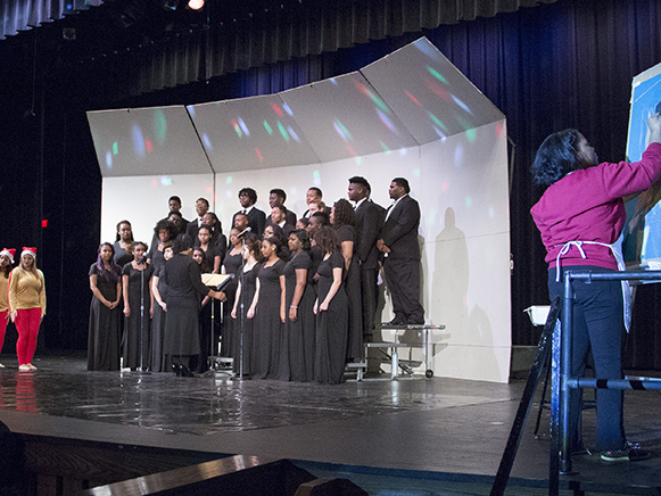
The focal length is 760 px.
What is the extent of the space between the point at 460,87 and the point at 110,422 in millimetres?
4258

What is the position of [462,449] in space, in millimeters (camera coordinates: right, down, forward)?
(551, 844, 3192)

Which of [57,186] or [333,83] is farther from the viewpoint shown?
[57,186]

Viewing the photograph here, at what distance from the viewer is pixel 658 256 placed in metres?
3.16

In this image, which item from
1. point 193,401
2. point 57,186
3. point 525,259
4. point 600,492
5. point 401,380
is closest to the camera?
point 600,492

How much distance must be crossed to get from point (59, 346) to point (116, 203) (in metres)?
3.89

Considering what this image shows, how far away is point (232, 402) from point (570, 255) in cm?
287

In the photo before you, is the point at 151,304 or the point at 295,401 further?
the point at 151,304

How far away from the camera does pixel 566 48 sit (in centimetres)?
826

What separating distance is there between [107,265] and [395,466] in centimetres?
624

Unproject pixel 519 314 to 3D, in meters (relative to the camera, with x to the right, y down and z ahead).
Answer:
(2.14, 0.76, 8.67)

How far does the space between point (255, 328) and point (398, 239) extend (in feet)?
5.45

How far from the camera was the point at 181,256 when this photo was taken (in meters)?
7.62

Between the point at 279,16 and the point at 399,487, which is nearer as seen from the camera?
the point at 399,487

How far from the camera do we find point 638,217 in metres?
3.33

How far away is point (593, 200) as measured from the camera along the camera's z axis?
3028 mm

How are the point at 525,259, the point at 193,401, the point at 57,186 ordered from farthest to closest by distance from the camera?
1. the point at 57,186
2. the point at 525,259
3. the point at 193,401

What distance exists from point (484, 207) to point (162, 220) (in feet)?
13.4

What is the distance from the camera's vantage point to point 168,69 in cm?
1087

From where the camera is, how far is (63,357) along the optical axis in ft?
34.2

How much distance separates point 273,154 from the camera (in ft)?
29.7

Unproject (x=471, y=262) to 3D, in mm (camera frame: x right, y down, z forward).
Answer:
(1316, 133, 7129)

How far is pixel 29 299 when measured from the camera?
850 cm
